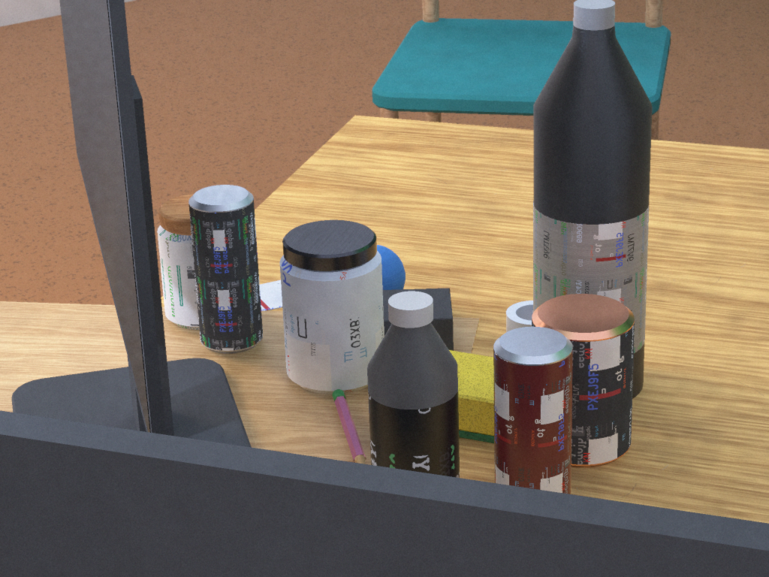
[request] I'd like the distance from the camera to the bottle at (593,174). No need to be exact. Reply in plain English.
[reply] In camera coordinates, the bottle at (593,174) has a depth of 129 cm.
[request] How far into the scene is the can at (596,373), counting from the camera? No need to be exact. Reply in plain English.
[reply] The camera is separated from the can at (596,373) by 125 cm.
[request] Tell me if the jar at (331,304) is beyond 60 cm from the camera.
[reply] Yep
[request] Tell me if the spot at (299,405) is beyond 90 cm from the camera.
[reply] Yep
